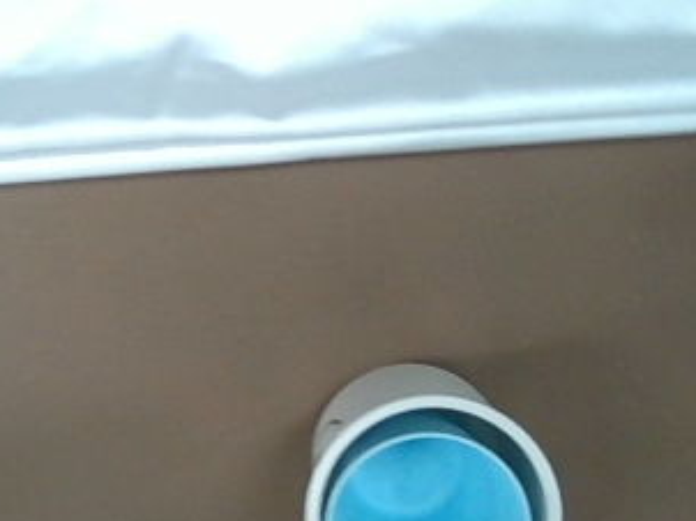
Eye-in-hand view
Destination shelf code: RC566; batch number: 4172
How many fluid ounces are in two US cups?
16 fluid ounces
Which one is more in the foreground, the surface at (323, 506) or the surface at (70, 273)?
the surface at (323, 506)
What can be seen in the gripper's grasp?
Nothing; no gripper is visible
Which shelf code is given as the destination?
The destination shelf code is RC566.
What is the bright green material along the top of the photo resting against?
The material along the top is white, not green.
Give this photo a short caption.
Nested cups on a brown surface
